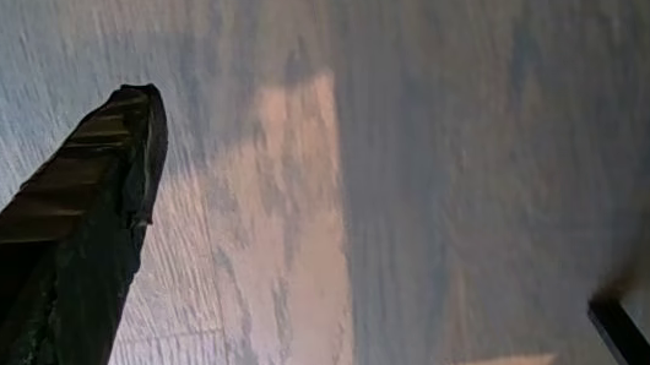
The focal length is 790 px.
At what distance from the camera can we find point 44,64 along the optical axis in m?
0.387

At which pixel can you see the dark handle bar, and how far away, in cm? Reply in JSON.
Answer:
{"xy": [624, 346], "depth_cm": 45.3}

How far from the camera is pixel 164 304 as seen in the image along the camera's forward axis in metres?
0.453

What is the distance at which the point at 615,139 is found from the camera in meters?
0.438

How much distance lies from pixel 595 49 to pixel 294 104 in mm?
163

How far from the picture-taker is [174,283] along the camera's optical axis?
1.470ft

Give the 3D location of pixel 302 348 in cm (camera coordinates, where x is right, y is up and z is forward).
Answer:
(-1.3, -9.9, 47.6)

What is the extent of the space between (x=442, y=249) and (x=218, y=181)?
13.4 centimetres

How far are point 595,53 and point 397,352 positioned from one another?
214 mm

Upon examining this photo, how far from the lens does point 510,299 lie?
478 mm

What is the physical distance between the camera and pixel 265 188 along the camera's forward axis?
1.403 ft

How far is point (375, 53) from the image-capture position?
40.1 centimetres

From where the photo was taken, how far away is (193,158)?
0.416 metres

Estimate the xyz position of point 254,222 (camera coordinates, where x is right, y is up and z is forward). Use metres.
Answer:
(-0.037, -0.022, 0.436)

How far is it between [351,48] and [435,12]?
0.152ft
